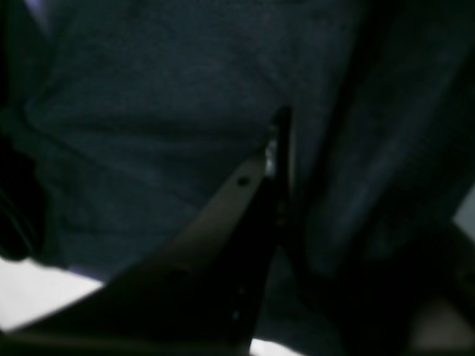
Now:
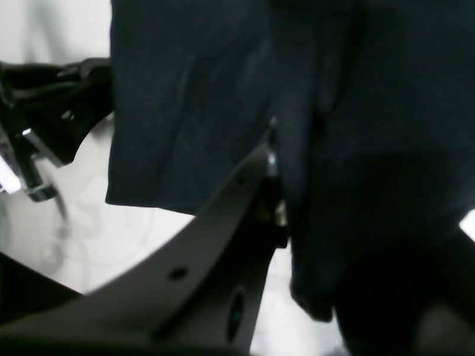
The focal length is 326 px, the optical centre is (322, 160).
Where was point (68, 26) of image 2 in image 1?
out of view
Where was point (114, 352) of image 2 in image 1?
on the gripper
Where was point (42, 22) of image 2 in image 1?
out of view
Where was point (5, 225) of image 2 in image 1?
out of view
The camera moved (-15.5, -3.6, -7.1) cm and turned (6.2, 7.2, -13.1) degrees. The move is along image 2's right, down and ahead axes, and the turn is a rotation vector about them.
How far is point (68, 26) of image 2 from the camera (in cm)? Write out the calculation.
Same point in image 1: out of view, so can't triangulate
Depth ≈ 30.3 cm
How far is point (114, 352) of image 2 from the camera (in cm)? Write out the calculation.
Same point in image 1: it moves with the camera, so can't triangulate
Depth ≈ 3.7 cm
